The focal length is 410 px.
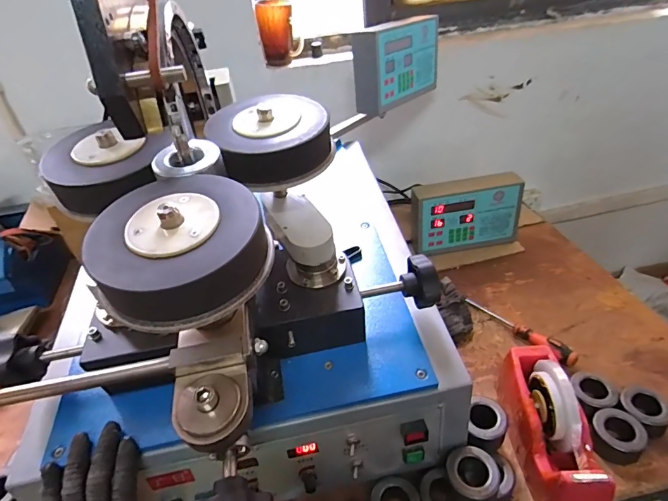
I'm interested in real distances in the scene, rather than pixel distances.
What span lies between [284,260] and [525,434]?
37.7cm

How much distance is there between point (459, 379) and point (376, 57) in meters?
0.577

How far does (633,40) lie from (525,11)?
29.1cm

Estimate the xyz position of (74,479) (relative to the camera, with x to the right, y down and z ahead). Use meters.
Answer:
(-0.252, 0.223, 0.394)

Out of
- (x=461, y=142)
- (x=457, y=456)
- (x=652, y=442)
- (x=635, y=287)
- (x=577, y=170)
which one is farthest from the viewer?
(x=635, y=287)

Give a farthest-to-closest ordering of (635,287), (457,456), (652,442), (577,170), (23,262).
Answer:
(635,287) → (577,170) → (23,262) → (652,442) → (457,456)

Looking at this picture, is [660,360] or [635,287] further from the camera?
[635,287]

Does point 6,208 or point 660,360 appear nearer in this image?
point 660,360

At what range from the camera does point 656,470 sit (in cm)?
52.0

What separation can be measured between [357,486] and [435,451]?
0.115 m

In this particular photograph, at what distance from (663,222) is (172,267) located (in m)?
1.630

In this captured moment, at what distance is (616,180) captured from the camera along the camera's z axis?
3.926ft

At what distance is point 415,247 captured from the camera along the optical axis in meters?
0.928

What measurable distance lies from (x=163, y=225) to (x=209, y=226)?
0.035 meters

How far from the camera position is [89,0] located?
30.6 centimetres

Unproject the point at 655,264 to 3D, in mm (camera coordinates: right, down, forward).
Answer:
(1134, 50, 1431)

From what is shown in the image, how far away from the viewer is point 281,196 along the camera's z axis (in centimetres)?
49.5

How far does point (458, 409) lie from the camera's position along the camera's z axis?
46.7cm

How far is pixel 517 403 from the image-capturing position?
1.779 ft

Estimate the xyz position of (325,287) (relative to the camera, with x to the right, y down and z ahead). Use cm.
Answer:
(-1.0, 4.3, 46.5)

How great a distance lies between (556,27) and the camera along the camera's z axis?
971 mm

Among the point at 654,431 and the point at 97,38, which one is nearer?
the point at 97,38

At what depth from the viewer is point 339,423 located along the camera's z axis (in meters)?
0.447
